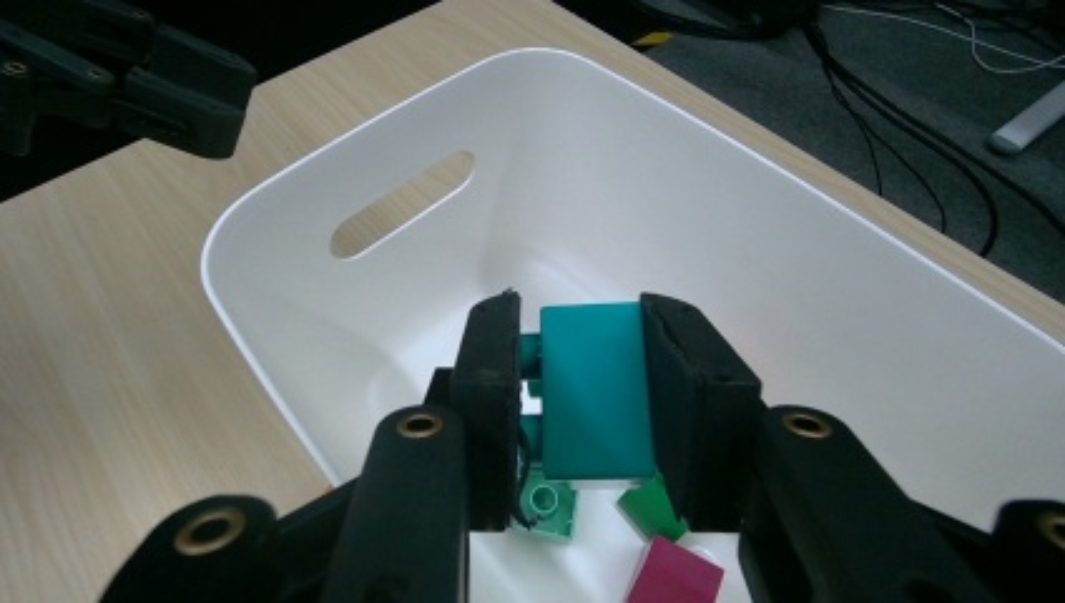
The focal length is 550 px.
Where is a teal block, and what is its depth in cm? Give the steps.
Position in the image: (594, 363)
Opposite edges: (594, 306), (599, 479)
Size in pixels = √((599 - 594)² + (479 - 306)²) = 173 px
Physical size ≈ 3.0 cm
Distance = focal length · physical size / size in pixels = 550 · 3.0 / 173 = 9.5 cm
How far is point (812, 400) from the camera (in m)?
0.259
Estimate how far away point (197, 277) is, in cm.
36.0
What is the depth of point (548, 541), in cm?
26.7
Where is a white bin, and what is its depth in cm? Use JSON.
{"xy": [611, 204], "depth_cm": 28.5}
